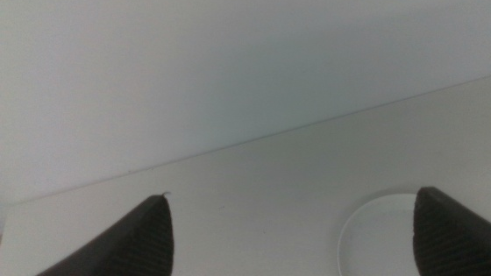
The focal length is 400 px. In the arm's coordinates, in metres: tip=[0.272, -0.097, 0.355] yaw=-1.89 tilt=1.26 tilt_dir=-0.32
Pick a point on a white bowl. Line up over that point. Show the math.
White bowl: pixel (377, 237)
Spot straight below the gripper: below the image
Gap right in the image: about 0.104 m
Gap up in the image: about 0.215 m
Image right, in the arm's axes = (cos(yaw), sin(yaw)) = (cos(-1.89), sin(-1.89)) = (-0.314, -0.949)
Image up, in the arm's axes = (-sin(yaw), cos(yaw)) = (0.949, -0.314)
Move = gap right * image right + gap up * image up = 0.104 * (-0.314, -0.949) + 0.215 * (0.949, -0.314) = (0.171, -0.166) m
New position = tip + move = (0.272, -0.097) + (0.171, -0.166) = (0.443, -0.263) m
Length of the move = sqrt(0.171^2 + (-0.166)^2) = 0.238 m
Lined up before moving (within 0.02 m)? 0.238 >= 0.02, so no
